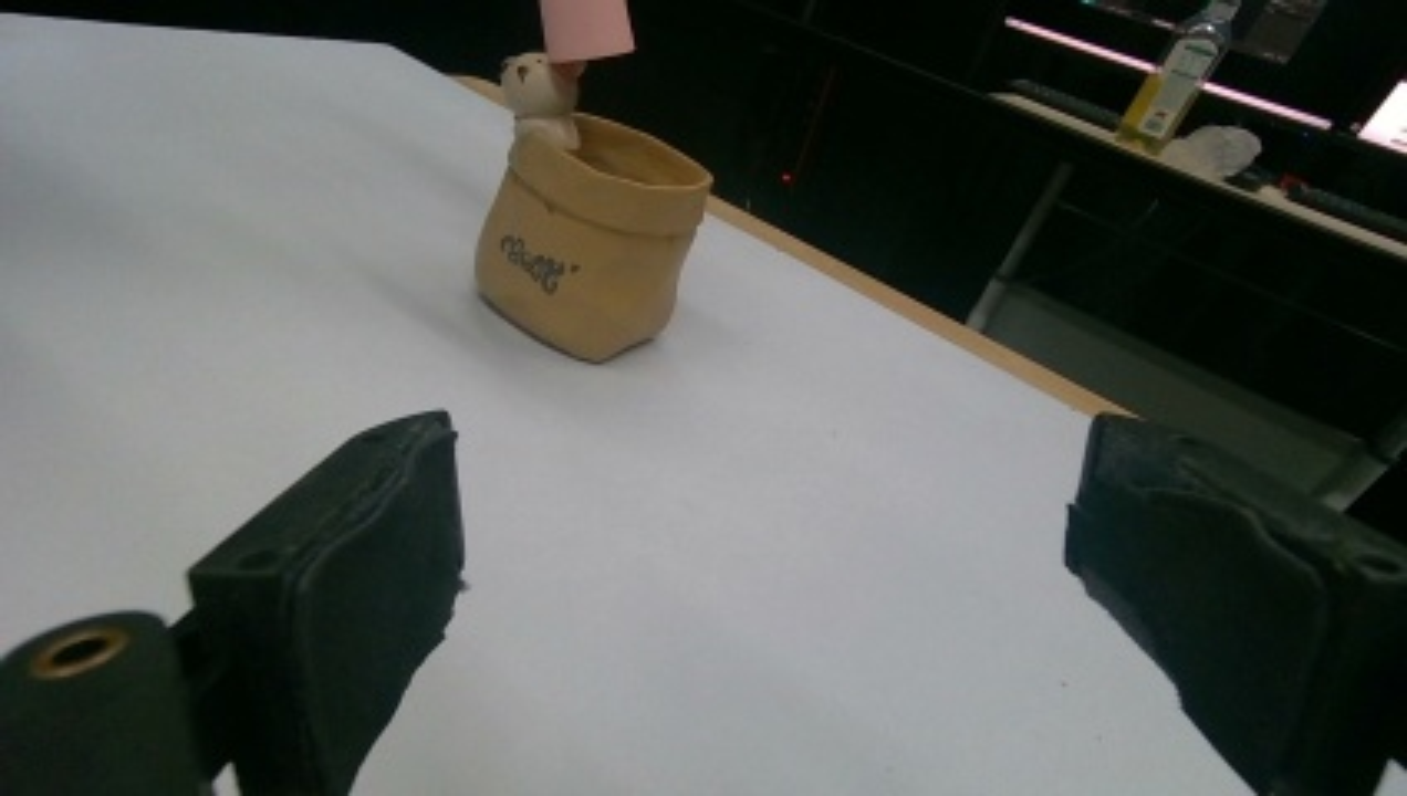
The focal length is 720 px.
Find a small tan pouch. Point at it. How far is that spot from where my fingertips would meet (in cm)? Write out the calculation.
Where the fingertips would meet: pixel (759, 439), depth ~ 11.2 cm
Small tan pouch: pixel (592, 220), depth ~ 26.0 cm
Ahead = object depth - fingertip depth = 26.0 - 11.2 = 14.8 cm
Right of the fingertips ~ -4.8 cm
Down from the fingertips ~ -7.0 cm
Total distance = sqrt(ahead**2 + right**2 + down**2) = sqrt(14.8**2 + (-4.8)**2 + (-7.0)**2) = 17.1 cm
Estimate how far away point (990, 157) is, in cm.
158.1
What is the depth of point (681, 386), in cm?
30.0
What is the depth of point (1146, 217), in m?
1.502
